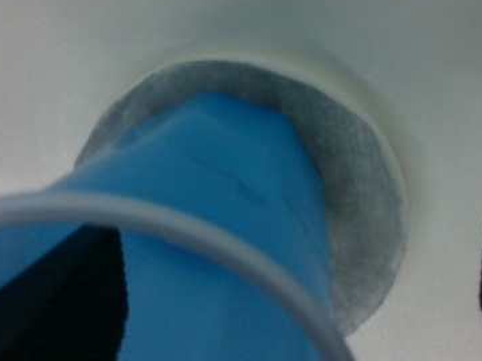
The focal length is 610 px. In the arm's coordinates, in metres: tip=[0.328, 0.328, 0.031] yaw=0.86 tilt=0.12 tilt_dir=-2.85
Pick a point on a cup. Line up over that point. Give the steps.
Cup: pixel (222, 180)
Going straight down, the gripper lands at: (317, 222)
Gap right in the picture: about -0.022 m
Gap up in the picture: about 0.012 m
Picture right, in the arm's axes = (cos(yaw), sin(yaw)) = (cos(0.86), sin(0.86)) = (0.652, 0.758)
Picture up, in the arm's axes = (-sin(yaw), cos(yaw)) = (-0.758, 0.652)
Move = gap right * picture right + gap up * picture up = -0.022 * (0.652, 0.758) + 0.012 * (-0.758, 0.652) = (-0.023, -0.009) m
Goal = tip + move = (0.328, 0.328) + (-0.023, -0.009) = (0.305, 0.319) m
Length of the move = sqrt((-0.023)^2 + (-0.009)^2) = 0.025 m
Lined up to begin with (within 0.02 m)? 0.025 >= 0.02, so no
